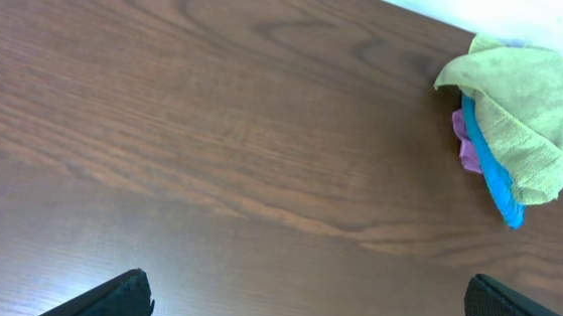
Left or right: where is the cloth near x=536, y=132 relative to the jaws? right
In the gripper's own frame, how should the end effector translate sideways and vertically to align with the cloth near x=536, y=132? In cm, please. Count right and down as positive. (28.1, 4.1)
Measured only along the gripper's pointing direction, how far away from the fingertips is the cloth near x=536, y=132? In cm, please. 31.4
